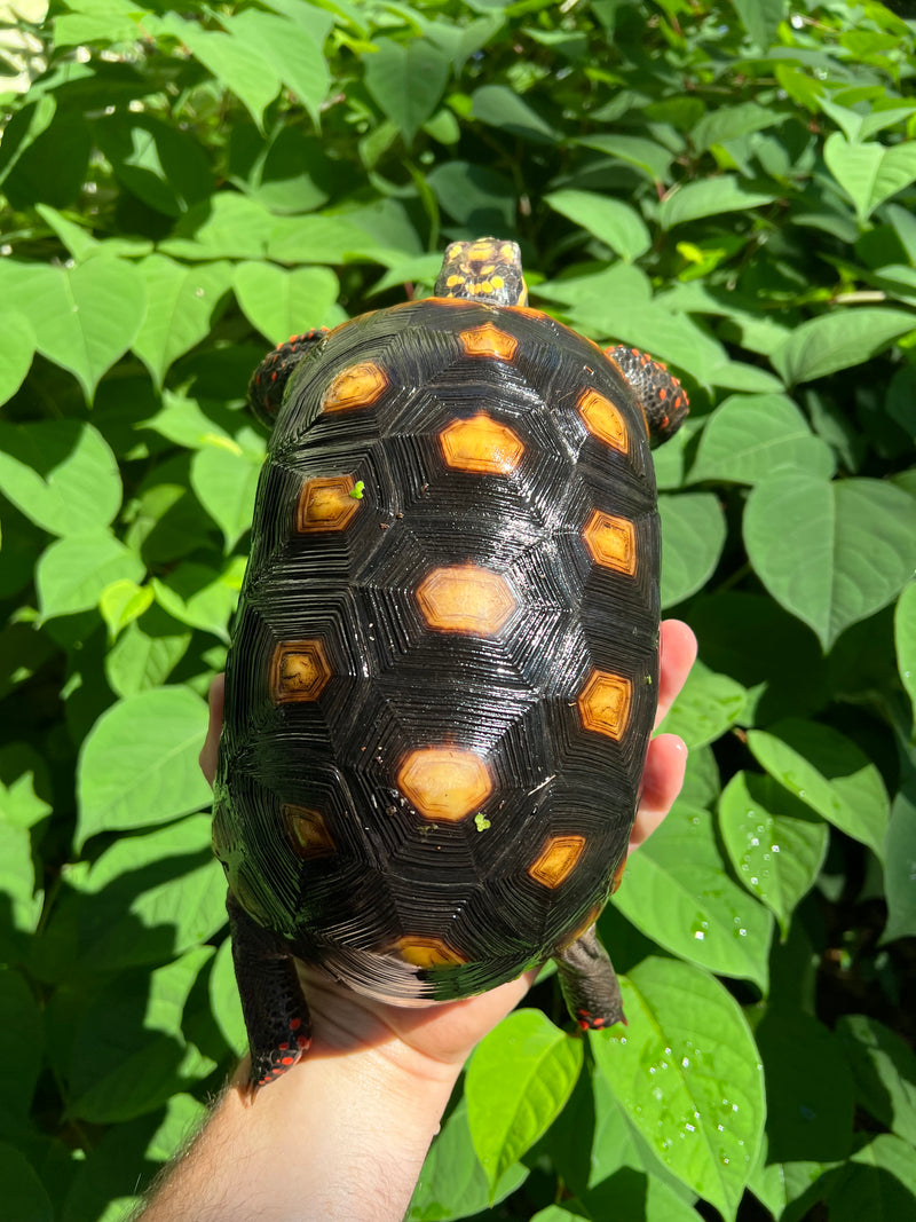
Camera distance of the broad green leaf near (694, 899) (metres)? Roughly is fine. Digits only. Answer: 0.44
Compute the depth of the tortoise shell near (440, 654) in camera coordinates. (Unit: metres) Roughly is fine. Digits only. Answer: 0.35
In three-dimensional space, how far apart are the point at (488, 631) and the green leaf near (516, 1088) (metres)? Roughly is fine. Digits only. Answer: 0.17
